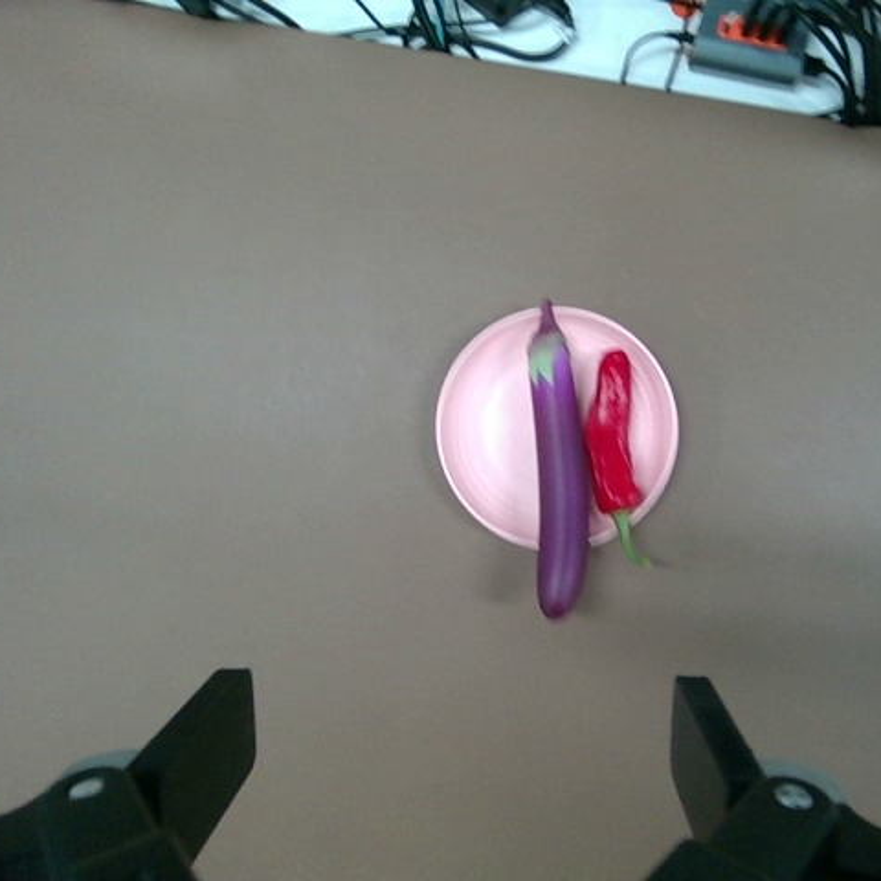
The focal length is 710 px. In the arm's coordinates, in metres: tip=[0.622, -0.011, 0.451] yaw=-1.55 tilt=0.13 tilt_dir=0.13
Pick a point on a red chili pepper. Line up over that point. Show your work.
Red chili pepper: pixel (606, 430)
Where the gripper would land: (506, 541)
Error right in the picture ≈ 0.082 m
Error up in the picture ≈ 0.091 m
Picture right, in the arm's axes = (cos(yaw), sin(yaw)) = (cos(-1.55), sin(-1.55)) = (0.021, -1.000)
Picture up, in the arm's axes = (-sin(yaw), cos(yaw)) = (1.000, 0.021)
Move = error right · picture right + error up · picture up = 0.082 · (0.021, -1.000) + 0.091 · (1.000, 0.021) = (0.093, -0.080) m
New position = tip + move = (0.622, -0.011) + (0.093, -0.080) = (0.715, -0.091) m
Distance to move = √(0.093² + (-0.080)²) = 0.123 m
Lined up before the move (within 0.02 m)? 0.123 ≥ 0.02, so no
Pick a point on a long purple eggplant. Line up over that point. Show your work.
Long purple eggplant: pixel (562, 454)
Where the gripper would land: (506, 541)
Error right in the picture ≈ 0.047 m
Error up in the picture ≈ 0.072 m
Picture right, in the arm's axes = (cos(yaw), sin(yaw)) = (cos(-1.55), sin(-1.55)) = (0.021, -1.000)
Picture up, in the arm's axes = (-sin(yaw), cos(yaw)) = (1.000, 0.021)
Move = error right · picture right + error up · picture up = 0.047 · (0.021, -1.000) + 0.072 · (1.000, 0.021) = (0.073, -0.045) m
New position = tip + move = (0.622, -0.011) + (0.073, -0.045) = (0.695, -0.056) m
Distance to move = √(0.073² + (-0.045)²) = 0.086 m
Lined up before the move (within 0.02 m)? 0.086 ≥ 0.02, so no
